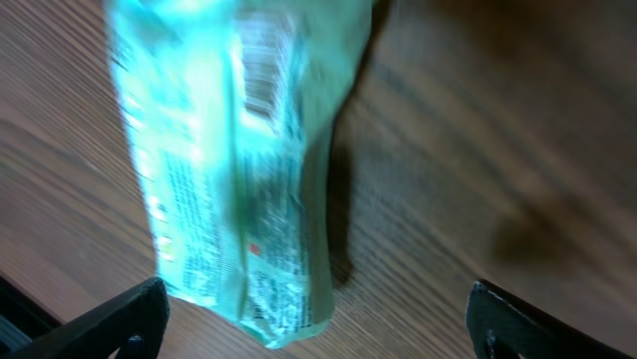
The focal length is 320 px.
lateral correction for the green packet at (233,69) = Left
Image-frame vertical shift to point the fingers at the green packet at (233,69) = Up
